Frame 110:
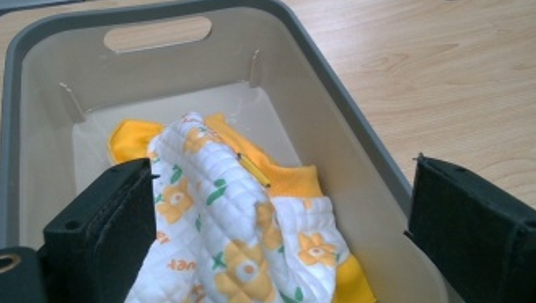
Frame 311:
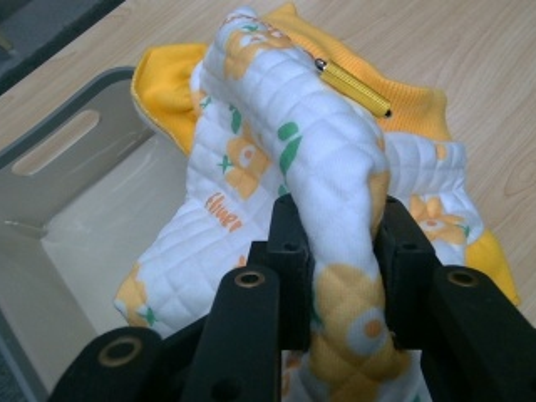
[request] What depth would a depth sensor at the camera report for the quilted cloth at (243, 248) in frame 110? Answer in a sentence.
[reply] From the lens, the quilted cloth at (243, 248) in frame 110 is about 14.7 centimetres away.
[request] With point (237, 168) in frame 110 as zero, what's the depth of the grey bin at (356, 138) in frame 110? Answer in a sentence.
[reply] Seen from the camera, the grey bin at (356, 138) in frame 110 lies further off than point (237, 168) in frame 110 by about 3.6 centimetres.
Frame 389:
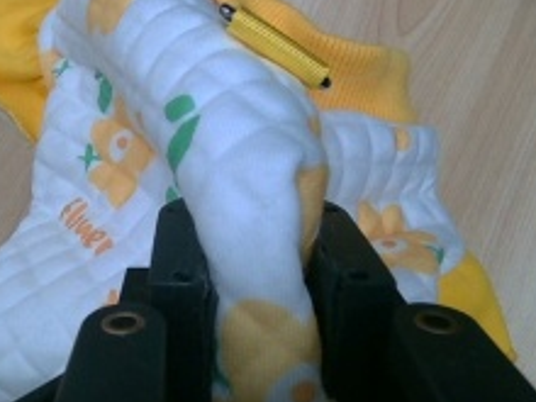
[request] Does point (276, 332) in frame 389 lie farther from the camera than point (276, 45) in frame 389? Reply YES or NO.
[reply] NO
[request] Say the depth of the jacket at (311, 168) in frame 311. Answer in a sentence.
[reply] Relative to the camera, the jacket at (311, 168) in frame 311 sits at a depth of 8.9 centimetres.
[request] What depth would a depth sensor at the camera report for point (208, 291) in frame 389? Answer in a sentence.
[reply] The camera is separated from point (208, 291) in frame 389 by 8.2 centimetres.
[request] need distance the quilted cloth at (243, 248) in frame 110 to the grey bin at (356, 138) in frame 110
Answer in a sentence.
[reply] The real-world distance between the quilted cloth at (243, 248) in frame 110 and the grey bin at (356, 138) in frame 110 is approximately 10.4 centimetres.
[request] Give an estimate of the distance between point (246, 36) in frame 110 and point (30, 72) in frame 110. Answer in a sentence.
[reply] The segment joining point (246, 36) in frame 110 and point (30, 72) in frame 110 has a length of 16.4 centimetres.
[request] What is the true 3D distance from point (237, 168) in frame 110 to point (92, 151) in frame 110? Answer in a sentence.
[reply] Point (92, 151) in frame 110 lies at a distance from point (237, 168) in frame 110 of about 15.8 centimetres.
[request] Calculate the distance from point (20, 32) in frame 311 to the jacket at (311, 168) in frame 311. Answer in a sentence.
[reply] Point (20, 32) in frame 311 and the jacket at (311, 168) in frame 311 sit about 160.3 centimetres from each other.
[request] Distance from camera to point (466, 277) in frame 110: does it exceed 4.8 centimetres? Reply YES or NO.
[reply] YES
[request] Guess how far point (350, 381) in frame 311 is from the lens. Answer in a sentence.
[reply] The distance between the camera and point (350, 381) in frame 311 comes out to 8.0 centimetres.
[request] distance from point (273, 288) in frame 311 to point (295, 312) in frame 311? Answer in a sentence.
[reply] As the crow flies, point (273, 288) in frame 311 to point (295, 312) in frame 311 is 1.5 centimetres.
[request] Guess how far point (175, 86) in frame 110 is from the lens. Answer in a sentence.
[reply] In camera coordinates, point (175, 86) in frame 110 has a depth of 31.4 centimetres.
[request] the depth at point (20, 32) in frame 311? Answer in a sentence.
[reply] The distance between the lens and point (20, 32) in frame 311 is 131.6 centimetres.
